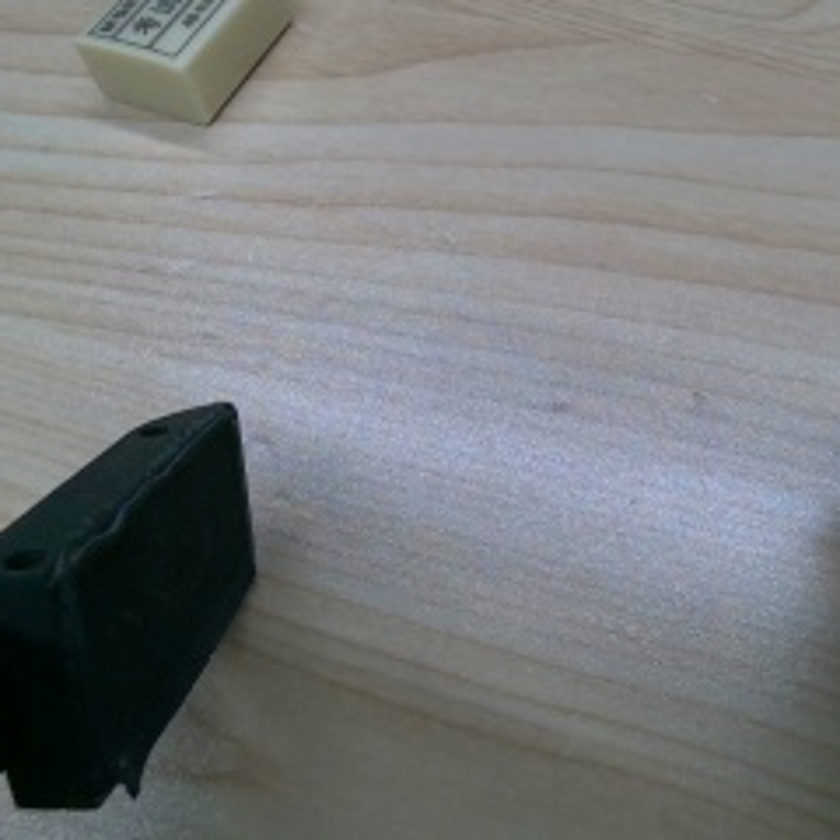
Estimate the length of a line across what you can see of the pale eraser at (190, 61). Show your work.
Real size ≈ 2.9 cm
Opposite edges: (85, 61), (257, 61)
Apparent size = 257 - 85 = 172 px
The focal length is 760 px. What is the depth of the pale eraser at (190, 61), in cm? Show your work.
Depth = focal length * real size / apparent size = 760 * 2.9 / 172 = 12.8 cm
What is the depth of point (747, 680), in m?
0.10
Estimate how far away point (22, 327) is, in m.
0.12
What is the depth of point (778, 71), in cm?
14.4
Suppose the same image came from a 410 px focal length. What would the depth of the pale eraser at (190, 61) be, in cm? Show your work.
Depth = focal length * real size / apparent size = 410 * 2.9 / 172 = 6.9 cm
